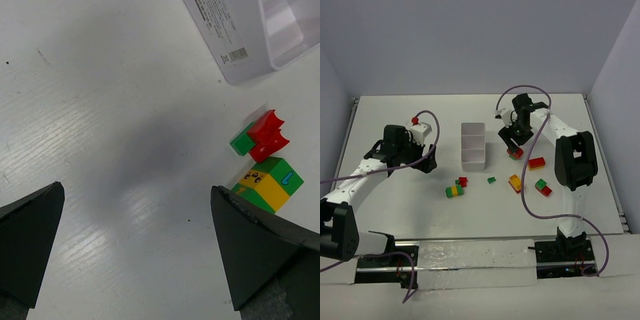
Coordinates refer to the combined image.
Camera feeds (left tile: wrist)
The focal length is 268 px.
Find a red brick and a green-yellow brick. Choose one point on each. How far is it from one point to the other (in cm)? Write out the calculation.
Red brick: at (267, 133), depth ≈ 24.2 cm
Green-yellow brick: at (269, 184), depth ≈ 23.5 cm
Difference across the image ≈ 4.6 cm
Depth difference = 24.2 - 23.5 = 0.7 cm
Distance = √(difference across the image² + depth difference²) = √(4.6² + 0.7²) = 4.7 cm
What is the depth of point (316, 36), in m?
0.235
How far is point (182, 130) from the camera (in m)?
0.251
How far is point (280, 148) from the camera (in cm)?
24.9
